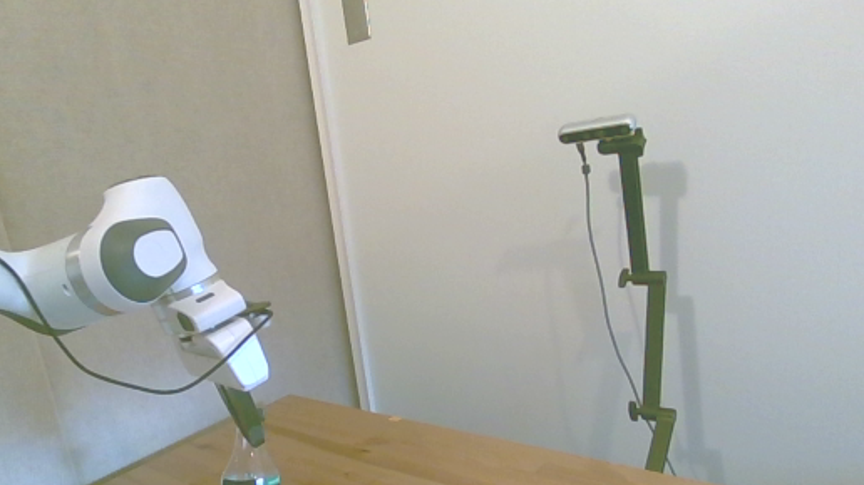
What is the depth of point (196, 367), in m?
0.833
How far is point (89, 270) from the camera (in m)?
0.639
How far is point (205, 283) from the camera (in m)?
0.751
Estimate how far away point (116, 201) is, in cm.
69.4
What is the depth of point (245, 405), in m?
0.810
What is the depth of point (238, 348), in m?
0.719
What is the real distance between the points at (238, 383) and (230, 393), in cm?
8.0
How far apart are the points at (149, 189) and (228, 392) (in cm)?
25.3
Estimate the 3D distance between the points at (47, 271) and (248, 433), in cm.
29.9
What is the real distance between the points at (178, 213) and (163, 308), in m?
0.109
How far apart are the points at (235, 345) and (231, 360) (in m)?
0.017
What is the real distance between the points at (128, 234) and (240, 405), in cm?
25.6
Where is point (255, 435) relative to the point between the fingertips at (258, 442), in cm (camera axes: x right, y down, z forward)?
-0.2, -1.1, -1.3
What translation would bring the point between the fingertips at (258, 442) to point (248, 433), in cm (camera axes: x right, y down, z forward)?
-0.9, -1.4, -1.9
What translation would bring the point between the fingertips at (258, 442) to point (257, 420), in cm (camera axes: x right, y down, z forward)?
0.1, -3.0, -1.6
